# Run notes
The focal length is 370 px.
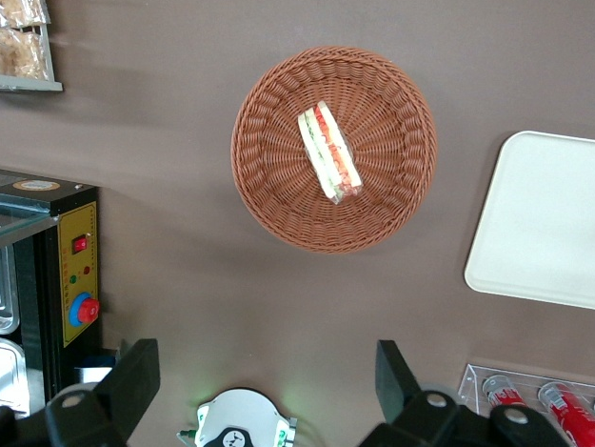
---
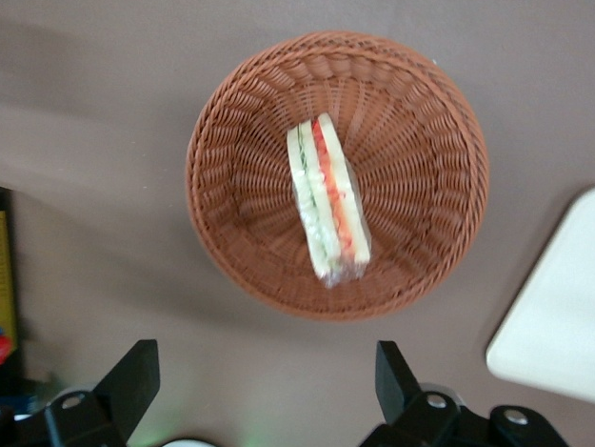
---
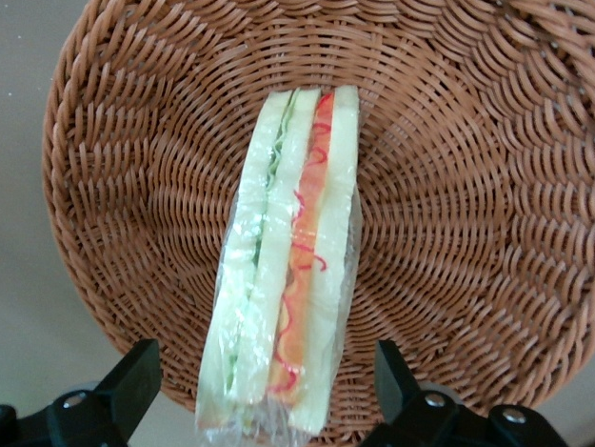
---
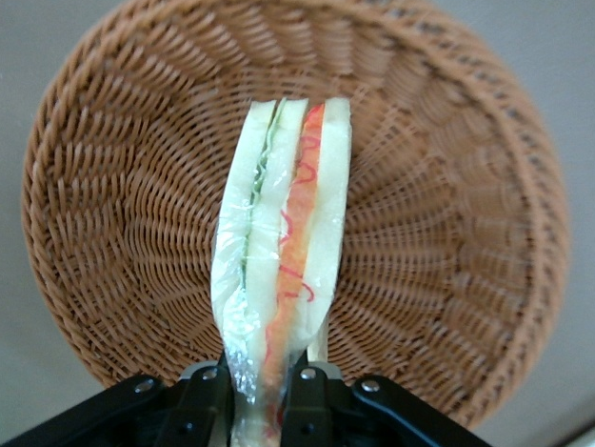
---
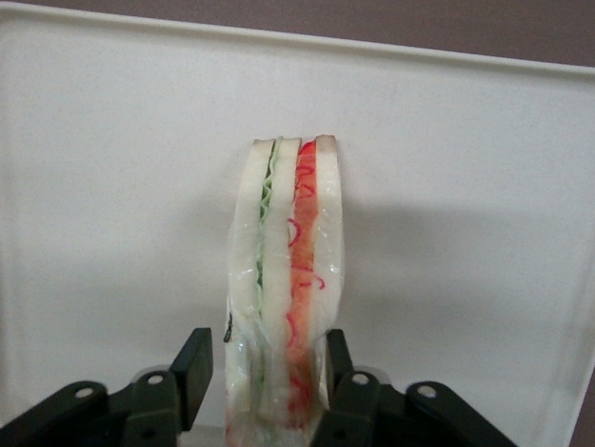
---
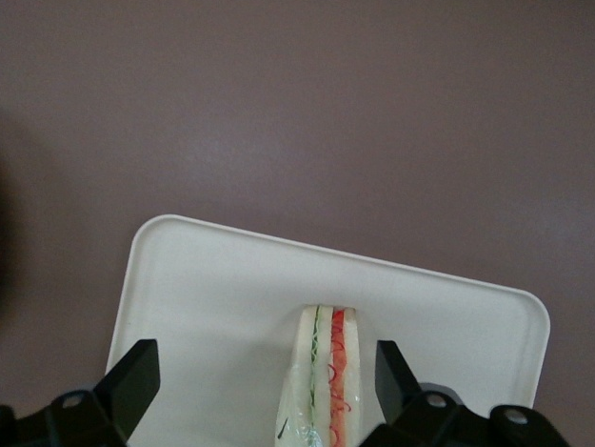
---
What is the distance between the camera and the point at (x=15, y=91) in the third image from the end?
24.7 cm
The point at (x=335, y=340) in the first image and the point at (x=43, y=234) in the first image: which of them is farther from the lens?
the point at (x=335, y=340) in the first image
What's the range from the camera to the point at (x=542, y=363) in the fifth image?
23.6 cm
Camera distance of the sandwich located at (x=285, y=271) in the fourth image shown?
13.5 cm
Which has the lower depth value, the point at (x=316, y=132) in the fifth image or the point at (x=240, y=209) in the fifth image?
the point at (x=240, y=209) in the fifth image
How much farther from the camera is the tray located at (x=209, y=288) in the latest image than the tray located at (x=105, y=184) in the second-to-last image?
11.4 cm
